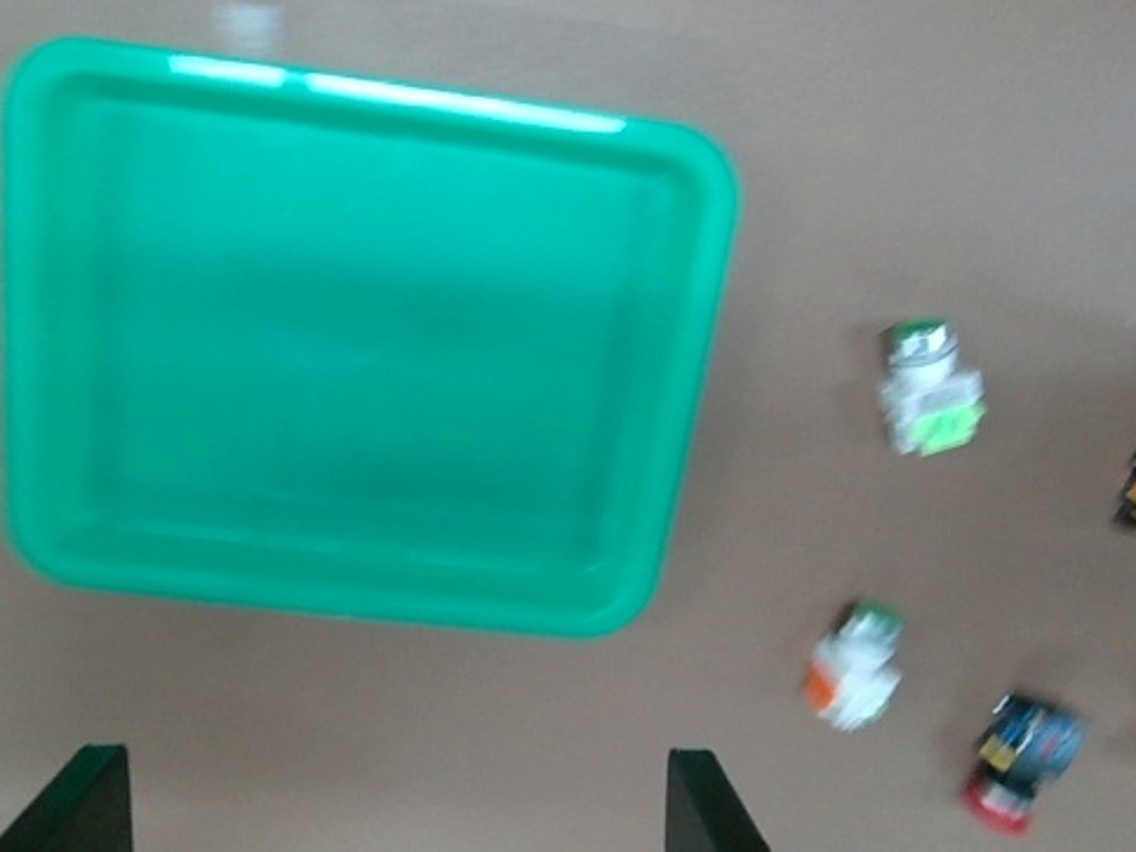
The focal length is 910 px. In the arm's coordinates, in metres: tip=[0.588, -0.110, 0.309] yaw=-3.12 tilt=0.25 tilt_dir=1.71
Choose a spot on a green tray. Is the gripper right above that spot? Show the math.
Green tray: pixel (353, 342)
Where the gripper would land: (416, 341)
Error right in the image: about -0.032 m
Error up in the image: about 0.000 m
Image right, in the arm's axes = (cos(yaw), sin(yaw)) = (cos(-3.12), sin(-3.12)) = (-1.000, -0.022)
Image up, in the arm's axes = (-sin(yaw), cos(yaw)) = (0.022, -1.000)
Move = error right * image right + error up * image up = -0.032 * (-1.000, -0.022) + 0.000 * (0.022, -1.000) = (0.032, 0.001) m
New position = tip + move = (0.588, -0.110) + (0.032, 0.001) = (0.620, -0.109) m
Distance to move = sqrt(0.032^2 + 0.001^2) = 0.032 m
Lined up (within 0.02 m)? 0.032 >= 0.02, so no
